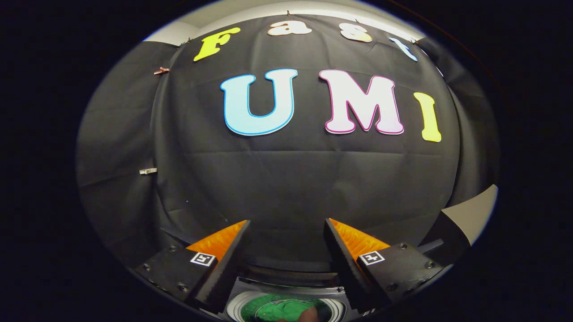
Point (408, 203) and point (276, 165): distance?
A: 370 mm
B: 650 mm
B: 650 mm
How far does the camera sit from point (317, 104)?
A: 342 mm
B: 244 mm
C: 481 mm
C: 481 mm
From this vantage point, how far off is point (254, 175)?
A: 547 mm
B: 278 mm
A: 547 mm
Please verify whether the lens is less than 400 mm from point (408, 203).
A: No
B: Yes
A: No
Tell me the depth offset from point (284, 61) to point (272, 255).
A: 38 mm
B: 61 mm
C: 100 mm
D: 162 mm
D: 162 mm
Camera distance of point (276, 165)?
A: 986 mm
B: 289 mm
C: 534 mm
C: 534 mm
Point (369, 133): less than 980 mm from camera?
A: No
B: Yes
B: Yes
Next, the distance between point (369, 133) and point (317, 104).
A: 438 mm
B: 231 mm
B: 231 mm
